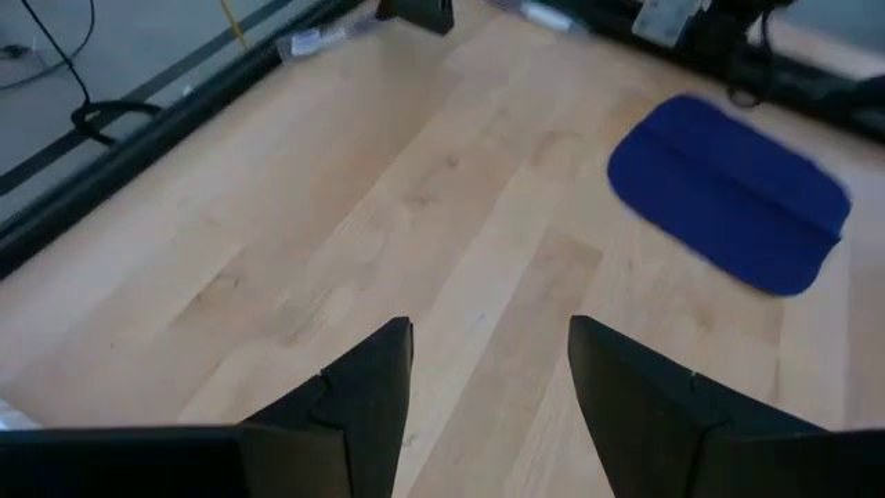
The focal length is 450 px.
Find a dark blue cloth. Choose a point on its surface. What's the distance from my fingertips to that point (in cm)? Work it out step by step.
Where the fingertips would meet: pixel (487, 331), depth ≈ 11.0 cm
Dark blue cloth: pixel (730, 192), depth ≈ 39.7 cm
Ahead = object depth - fingertip depth = 39.7 - 11.0 = 28.7 cm
Right of the fingertips ≈ 24.4 cm
Down from the fingertips ≈ -7.3 cm
Straight-line distance = √(ahead² + right² + down²) = √(28.7² + 24.4² + (-7.3)²) = 38.4 cm
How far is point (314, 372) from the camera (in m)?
0.283
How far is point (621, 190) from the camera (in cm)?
38.9
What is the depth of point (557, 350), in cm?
30.7
